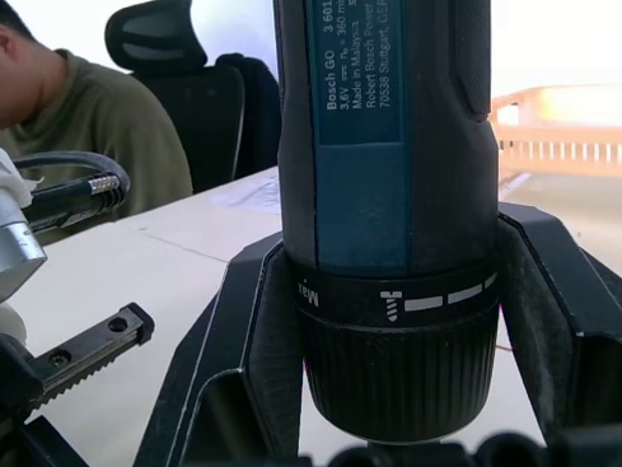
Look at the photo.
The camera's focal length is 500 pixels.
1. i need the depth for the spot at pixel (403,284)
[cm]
about 7.5 centimeters
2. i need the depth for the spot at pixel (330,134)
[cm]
about 7.3 centimeters
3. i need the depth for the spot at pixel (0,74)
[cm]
about 86.1 centimeters
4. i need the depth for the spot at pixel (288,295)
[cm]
about 8.6 centimeters
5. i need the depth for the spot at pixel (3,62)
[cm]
about 85.8 centimeters
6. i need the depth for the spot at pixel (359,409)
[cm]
about 8.6 centimeters
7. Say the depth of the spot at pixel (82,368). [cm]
about 14.3 centimeters
